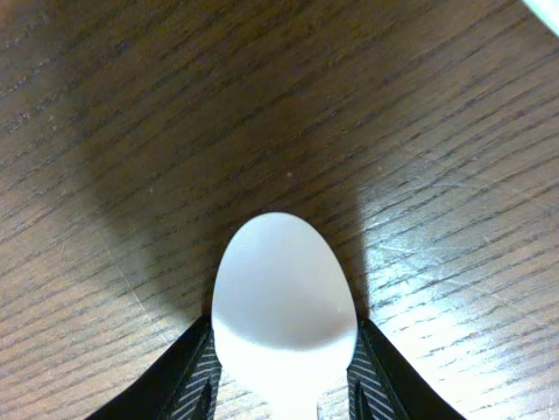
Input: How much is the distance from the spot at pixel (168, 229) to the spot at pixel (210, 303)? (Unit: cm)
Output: 2.2 cm
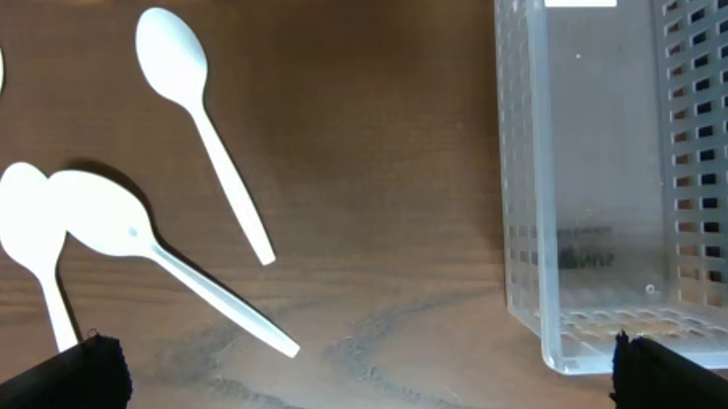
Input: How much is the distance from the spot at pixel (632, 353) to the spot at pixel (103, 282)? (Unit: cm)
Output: 28.8 cm
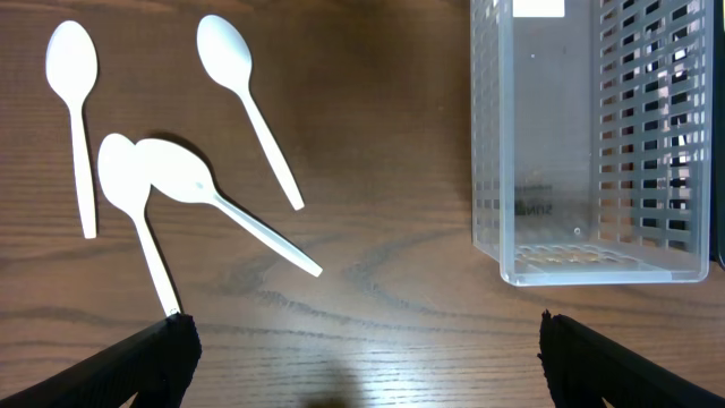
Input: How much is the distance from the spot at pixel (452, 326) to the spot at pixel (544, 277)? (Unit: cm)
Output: 11.3 cm
